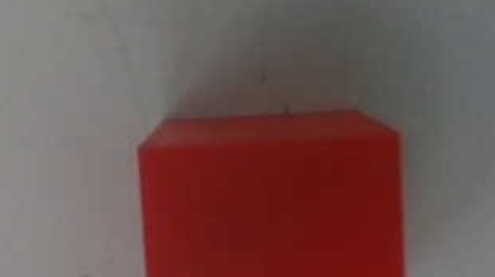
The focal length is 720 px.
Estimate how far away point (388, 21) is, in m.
0.17
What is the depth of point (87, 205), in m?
0.18
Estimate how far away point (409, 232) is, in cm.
18.2
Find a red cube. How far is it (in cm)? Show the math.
Position in the image: (269, 256)
Endpoints: (146, 265), (402, 249)
Size in the image = √((402 − 146)² + (265 − 249)²) = 256 px
Real size ≈ 4.6 cm
Distance = focal length × real size / size in the image = 720 × 4.6 / 256 = 12.9 cm
